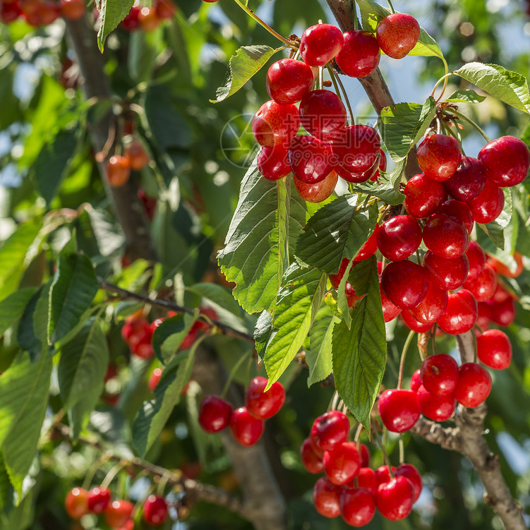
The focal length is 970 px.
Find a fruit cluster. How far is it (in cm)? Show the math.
Position in the image: (245, 414)
Opposite edges: (201, 427), (284, 395)
Size in the image = √((284 − 201)² + (427 − 395)²) = 89 px
Physical size ≈ 6.0 cm
Distance from the camera = focal length × physical size / size in the image = 970 × 6.0 / 89 = 65.4 cm
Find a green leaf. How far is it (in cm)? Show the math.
Position in the image: (361, 347)
Opposite edges: (358, 420), (368, 260)
Size in the image = √((368 − 358)² + (420 − 260)²) = 160 px
Physical size ≈ 7.3 cm
Distance from the camera = focal length × physical size / size in the image = 970 × 7.3 / 160 = 44.3 cm
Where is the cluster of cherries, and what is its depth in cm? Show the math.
Position in the image: (324, 109)
Opposite edges: (294, 181), (392, 13)
Size in the image = √((392 − 294)² + (181 − 13)²) = 194 px
Physical size ≈ 8.7 cm
Distance from the camera = focal length × physical size / size in the image = 970 × 8.7 / 194 = 43.5 cm
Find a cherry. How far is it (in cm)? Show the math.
Position in the image: (357, 152)
Opposite edges: (351, 181), (361, 125)
Size in the image = √((361 − 351)² + (181 − 125)²) = 57 px
Physical size ≈ 2.5 cm
Distance from the camera = focal length × physical size / size in the image = 970 × 2.5 / 57 = 42.5 cm
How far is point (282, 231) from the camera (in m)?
0.459
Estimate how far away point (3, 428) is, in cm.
64.1
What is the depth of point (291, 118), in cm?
44.0
